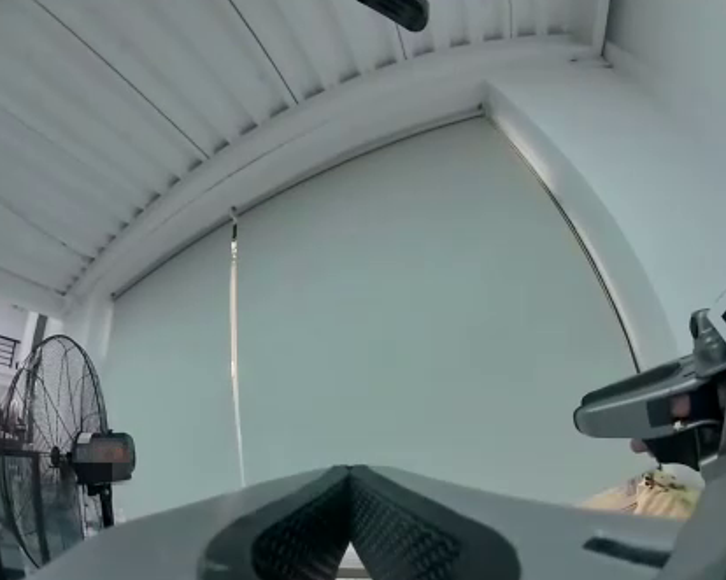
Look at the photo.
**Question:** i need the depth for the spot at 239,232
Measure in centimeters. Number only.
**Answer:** 170

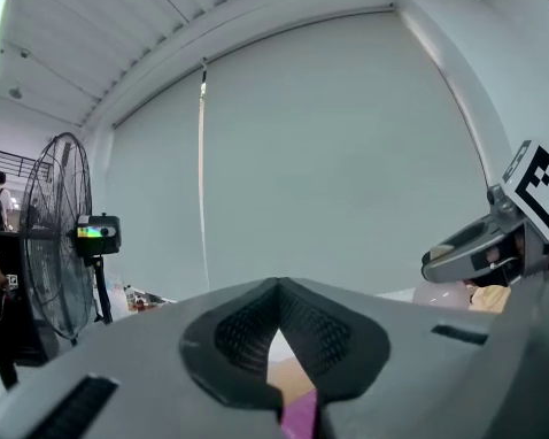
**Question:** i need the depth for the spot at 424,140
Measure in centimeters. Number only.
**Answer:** 70

